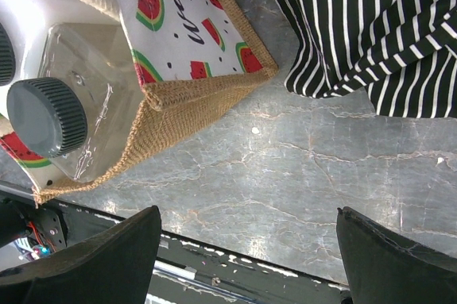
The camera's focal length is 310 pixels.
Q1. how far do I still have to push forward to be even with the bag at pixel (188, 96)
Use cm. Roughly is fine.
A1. 5 centimetres.

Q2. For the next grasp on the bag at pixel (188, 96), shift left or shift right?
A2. Left.

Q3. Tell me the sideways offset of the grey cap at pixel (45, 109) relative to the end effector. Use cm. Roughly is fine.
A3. 9 centimetres to the left.

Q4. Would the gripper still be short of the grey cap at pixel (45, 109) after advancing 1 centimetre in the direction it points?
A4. Yes.

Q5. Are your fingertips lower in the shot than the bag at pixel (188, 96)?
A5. Yes.

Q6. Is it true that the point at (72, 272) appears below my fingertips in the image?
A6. Yes.

